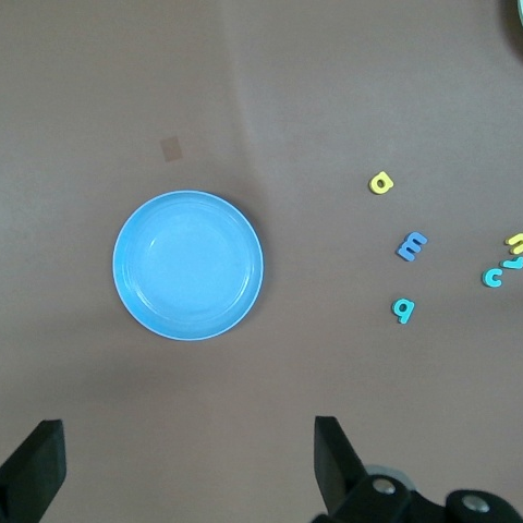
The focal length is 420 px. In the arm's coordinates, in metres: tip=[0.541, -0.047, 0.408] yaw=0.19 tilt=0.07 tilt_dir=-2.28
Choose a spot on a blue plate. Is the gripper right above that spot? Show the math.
Blue plate: at (186, 255)
Going straight down, the gripper lands at: (227, 272)
Error right in the picture ≈ -0.055 m
Error up in the picture ≈ 0.023 m
Picture right, in the arm's axes = (cos(yaw), sin(yaw)) = (cos(0.19), sin(0.19)) = (0.982, 0.189)
Picture up, in the arm's axes = (-sin(yaw), cos(yaw)) = (-0.189, 0.982)
Move = error right × picture right + error up × picture up = -0.055 × (0.982, 0.189) + 0.023 × (-0.189, 0.982) = (-0.058, 0.012) m
Target = tip + move = (0.541, -0.047) + (-0.058, 0.012) = (0.483, -0.035) m
Length of the move = √((-0.058)² + 0.012²) = 0.059 m
Lined up (within 0.02 m)? 0.059 ≥ 0.02, so no
